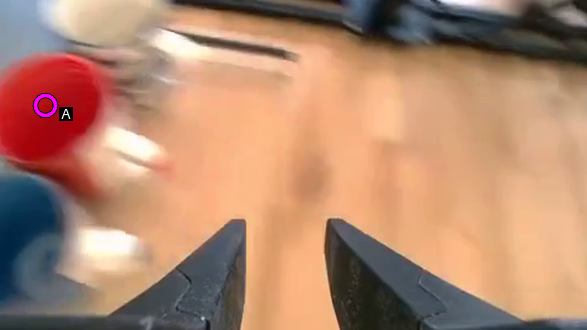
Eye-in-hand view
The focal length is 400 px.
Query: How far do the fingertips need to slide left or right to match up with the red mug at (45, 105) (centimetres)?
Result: left by 15.8
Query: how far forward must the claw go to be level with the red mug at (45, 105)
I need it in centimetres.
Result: 18.9
